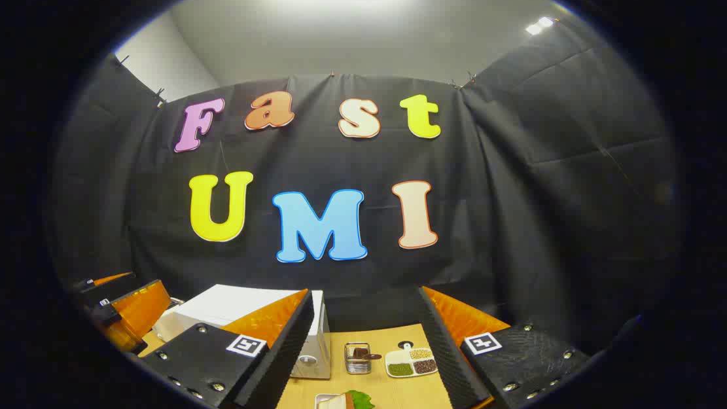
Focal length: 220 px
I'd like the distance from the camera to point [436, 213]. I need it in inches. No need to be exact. 34 in
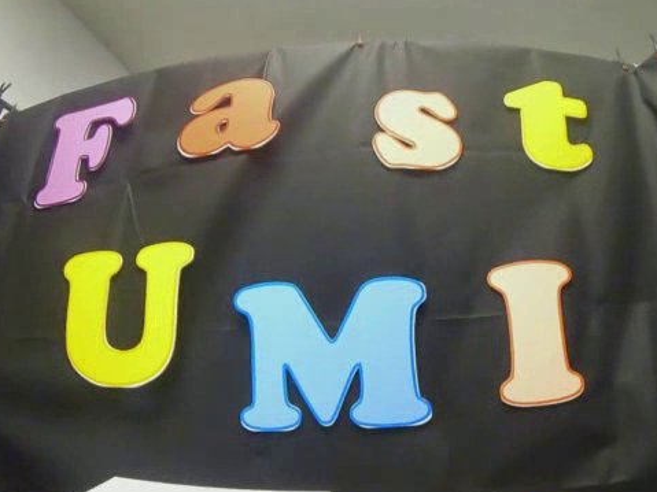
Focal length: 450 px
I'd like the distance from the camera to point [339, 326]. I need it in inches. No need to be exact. 31 in
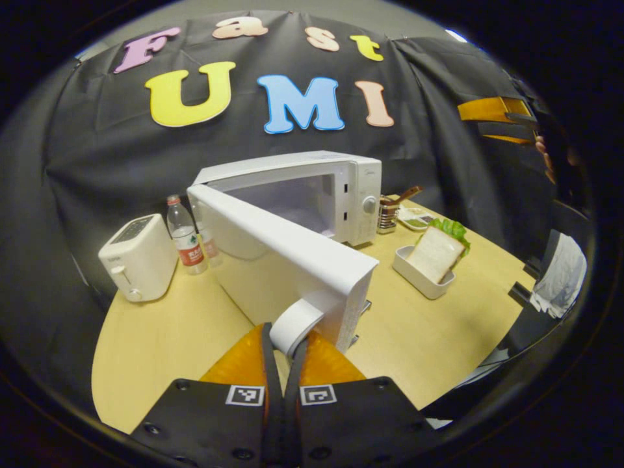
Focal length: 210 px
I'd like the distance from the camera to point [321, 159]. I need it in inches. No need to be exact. 18 in
